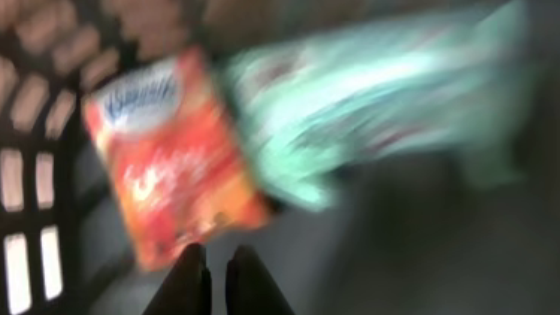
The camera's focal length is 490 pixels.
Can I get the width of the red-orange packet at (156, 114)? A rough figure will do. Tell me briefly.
That'd be about 5 cm.
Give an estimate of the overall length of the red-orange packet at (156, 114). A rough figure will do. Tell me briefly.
Roughly 7 cm at its longest.
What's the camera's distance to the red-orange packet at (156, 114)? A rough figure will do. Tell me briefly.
Estimated at 18 cm.
